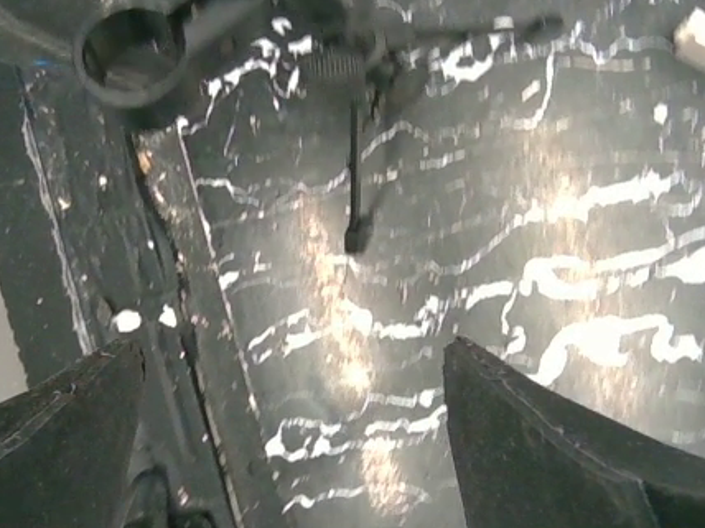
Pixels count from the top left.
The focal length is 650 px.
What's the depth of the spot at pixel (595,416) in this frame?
10.0 cm

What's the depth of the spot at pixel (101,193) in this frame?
40.3 cm

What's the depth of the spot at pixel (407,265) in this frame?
36.9 cm

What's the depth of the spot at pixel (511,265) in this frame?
35.9 cm

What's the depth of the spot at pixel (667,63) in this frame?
34.0 cm

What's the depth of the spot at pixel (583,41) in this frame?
34.6 cm

